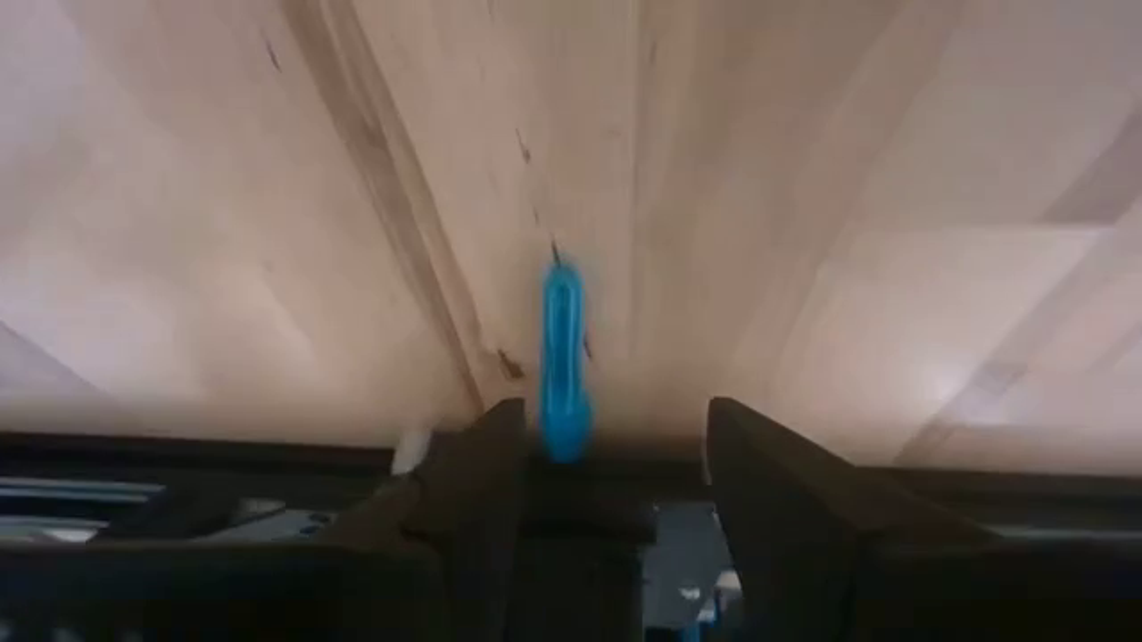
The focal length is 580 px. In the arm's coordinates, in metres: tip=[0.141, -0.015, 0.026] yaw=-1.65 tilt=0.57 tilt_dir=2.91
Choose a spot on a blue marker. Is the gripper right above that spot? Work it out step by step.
Blue marker: at (562, 357)
Where the gripper would land: (630, 269)
Error right in the image: about -0.016 m
Error up in the image: about -0.029 m
Image right, in the arm's axes = (cos(yaw), sin(yaw)) = (cos(-1.65), sin(-1.65)) = (-0.079, -0.997)
Image up, in the arm's axes = (-sin(yaw), cos(yaw)) = (0.997, -0.079)
Move = error right * image right + error up * image up = -0.016 * (-0.079, -0.997) + (-0.029) * (0.997, -0.079) = (-0.028, 0.018) m
Goal = tip + move = (0.141, -0.015) + (-0.028, 0.018) = (0.113, 0.003) m
Distance to move = sqrt((-0.028)^2 + 0.018^2) = 0.033 m
Lined up (within 0.02 m)? 0.033 >= 0.02, so no
